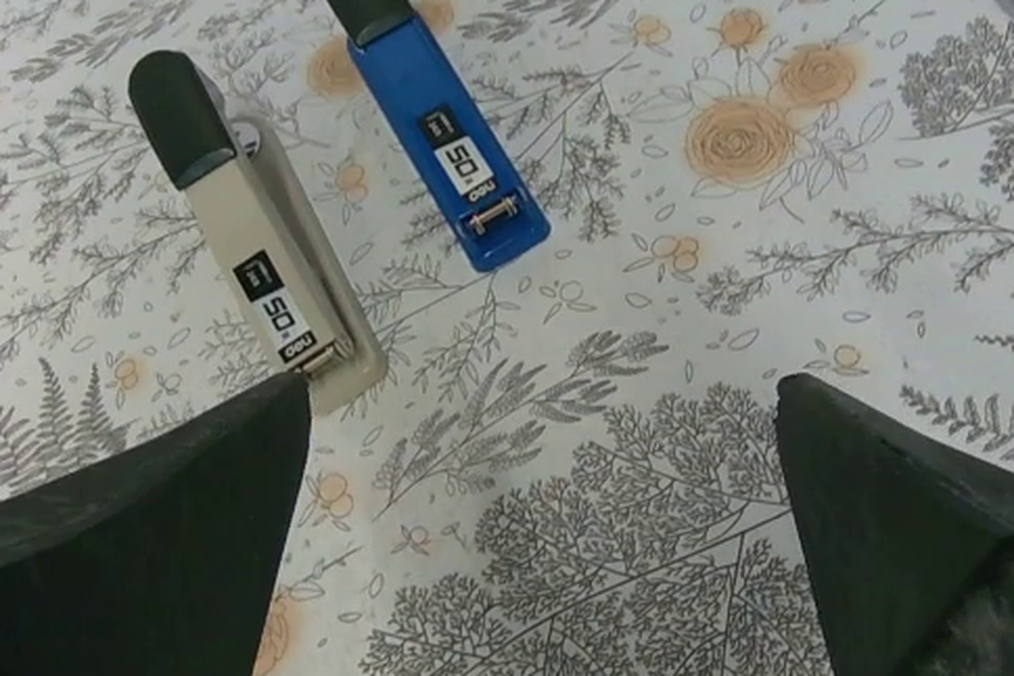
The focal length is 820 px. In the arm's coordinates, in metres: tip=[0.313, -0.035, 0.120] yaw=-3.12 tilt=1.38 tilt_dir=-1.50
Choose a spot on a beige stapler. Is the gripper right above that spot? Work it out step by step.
Beige stapler: at (260, 241)
Going straight down, the gripper lands at: (637, 535)
Error right in the image ≈ -0.117 m
Error up in the image ≈ 0.094 m
Image right, in the arm's axes = (cos(yaw), sin(yaw)) = (cos(-3.12), sin(-3.12)) = (-1.000, -0.022)
Image up, in the arm's axes = (-sin(yaw), cos(yaw)) = (0.022, -1.000)
Move = error right · image right + error up · image up = -0.117 · (-1.000, -0.022) + 0.094 · (0.022, -1.000) = (0.119, -0.091) m
Goal = tip + move = (0.313, -0.035) + (0.119, -0.091) = (0.432, -0.126) m
Distance to move = √(0.119² + (-0.091)²) = 0.150 m
Lined up (within 0.02 m)? 0.150 ≥ 0.02, so no
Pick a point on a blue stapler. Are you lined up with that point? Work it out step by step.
Blue stapler: at (427, 101)
Going straight down, the gripper lands at: (637, 535)
Error right in the image ≈ -0.061 m
Error up in the image ≈ 0.143 m
Image right, in the arm's axes = (cos(yaw), sin(yaw)) = (cos(-3.12), sin(-3.12)) = (-1.000, -0.022)
Image up, in the arm's axes = (-sin(yaw), cos(yaw)) = (0.022, -1.000)
Move = error right · image right + error up · image up = -0.061 · (-1.000, -0.022) + 0.143 · (0.022, -1.000) = (0.064, -0.142) m
Goal = tip + move = (0.313, -0.035) + (0.064, -0.142) = (0.377, -0.177) m
Distance to move = √(0.064² + (-0.142)²) = 0.156 m
Lined up (within 0.02 m)? 0.156 ≥ 0.02, so no
